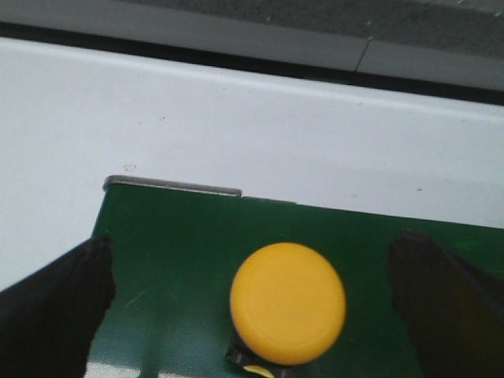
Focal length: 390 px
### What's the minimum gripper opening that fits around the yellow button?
4 centimeters.

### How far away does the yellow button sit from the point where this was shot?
13 centimeters.

